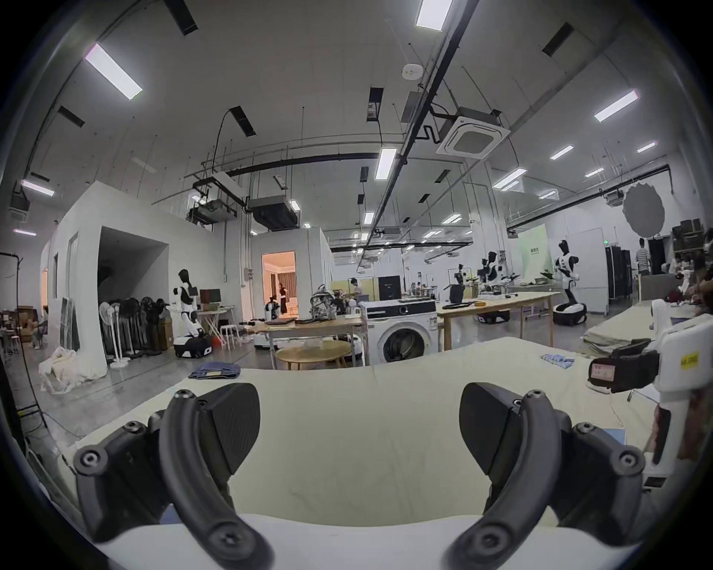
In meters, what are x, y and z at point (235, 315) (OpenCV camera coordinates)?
(-3.572, 0.882, 5.532)

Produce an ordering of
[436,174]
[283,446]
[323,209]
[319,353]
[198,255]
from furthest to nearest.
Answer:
1. [323,209]
2. [436,174]
3. [198,255]
4. [319,353]
5. [283,446]

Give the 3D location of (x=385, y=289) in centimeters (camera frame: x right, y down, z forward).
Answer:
(116.8, 16.2, 852.7)

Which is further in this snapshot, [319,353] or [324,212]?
[324,212]

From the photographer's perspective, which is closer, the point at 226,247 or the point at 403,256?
the point at 226,247

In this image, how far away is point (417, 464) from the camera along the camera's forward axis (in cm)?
37.2

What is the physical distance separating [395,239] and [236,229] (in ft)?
21.803

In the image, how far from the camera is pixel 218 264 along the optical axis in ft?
18.162

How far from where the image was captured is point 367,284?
843.5 cm

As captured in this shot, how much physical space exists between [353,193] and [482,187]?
209.94 inches

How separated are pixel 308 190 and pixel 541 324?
891.7 cm

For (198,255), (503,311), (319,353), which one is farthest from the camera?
(198,255)

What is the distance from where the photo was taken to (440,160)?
6339 mm

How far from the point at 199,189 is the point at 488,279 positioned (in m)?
7.616

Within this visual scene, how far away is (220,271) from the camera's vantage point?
5.558 metres

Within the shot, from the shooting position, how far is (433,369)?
955 millimetres

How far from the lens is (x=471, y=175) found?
617.4cm

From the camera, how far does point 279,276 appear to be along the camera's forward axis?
6.700 meters

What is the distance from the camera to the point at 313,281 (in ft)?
21.478

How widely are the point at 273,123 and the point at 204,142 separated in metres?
2.108

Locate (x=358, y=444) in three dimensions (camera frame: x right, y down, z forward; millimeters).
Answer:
(5, 437, 477)

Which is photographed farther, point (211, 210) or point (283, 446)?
point (211, 210)

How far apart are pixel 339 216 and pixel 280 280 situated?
4419 millimetres
